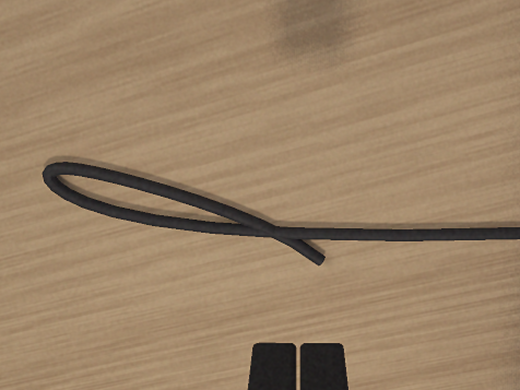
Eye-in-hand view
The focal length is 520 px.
### Which way, and how far, should the hand shift sideways to be centered on pixel column 314, row 332? Give it in cm. Reply in plain English.
0.9 centimetres right or so.

### Let me know the depth of pixel column 314, row 332. Give it in cm. Reply in plain English.
The camera is 30.0 centimetres from pixel column 314, row 332.

